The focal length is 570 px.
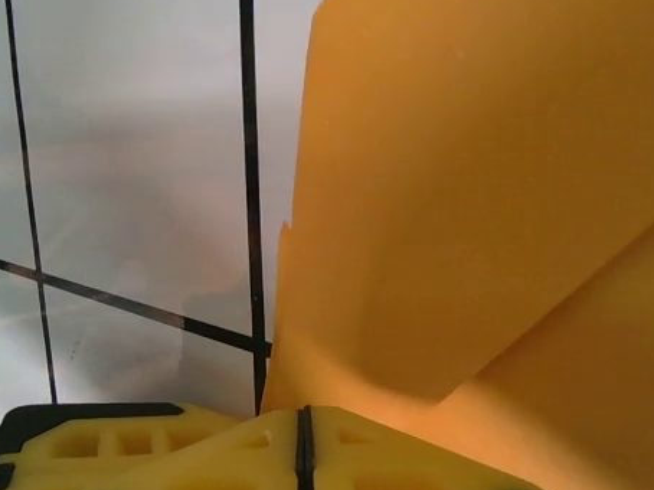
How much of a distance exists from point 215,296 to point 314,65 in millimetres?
63

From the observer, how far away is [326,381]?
0.393ft

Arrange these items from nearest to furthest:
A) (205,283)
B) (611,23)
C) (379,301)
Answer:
(611,23) < (379,301) < (205,283)

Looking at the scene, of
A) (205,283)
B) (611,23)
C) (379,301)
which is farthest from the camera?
(205,283)

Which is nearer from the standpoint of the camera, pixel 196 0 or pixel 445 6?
pixel 445 6

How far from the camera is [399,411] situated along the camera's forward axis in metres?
0.112

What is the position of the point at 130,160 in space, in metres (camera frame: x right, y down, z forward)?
(-0.052, -0.022, 0.148)

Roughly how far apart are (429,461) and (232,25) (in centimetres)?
9.3

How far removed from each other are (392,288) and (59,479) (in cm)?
7.4

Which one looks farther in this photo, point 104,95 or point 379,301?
point 104,95

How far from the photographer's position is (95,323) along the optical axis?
0.173m

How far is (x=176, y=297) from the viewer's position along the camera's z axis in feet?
0.484

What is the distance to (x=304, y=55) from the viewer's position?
0.110 metres

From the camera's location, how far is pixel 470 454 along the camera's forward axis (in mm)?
105

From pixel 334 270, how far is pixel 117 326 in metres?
0.086

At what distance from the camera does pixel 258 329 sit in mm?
133

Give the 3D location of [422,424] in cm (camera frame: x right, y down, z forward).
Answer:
(1.8, 3.4, 11.0)

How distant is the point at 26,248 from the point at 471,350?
158 mm

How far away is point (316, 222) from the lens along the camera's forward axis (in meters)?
0.113

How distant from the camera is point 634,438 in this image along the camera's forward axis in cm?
9.0

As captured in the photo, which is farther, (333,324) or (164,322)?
(164,322)

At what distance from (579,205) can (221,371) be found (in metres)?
0.094

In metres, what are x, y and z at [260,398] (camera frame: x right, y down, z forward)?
(-0.016, 0.037, 0.137)
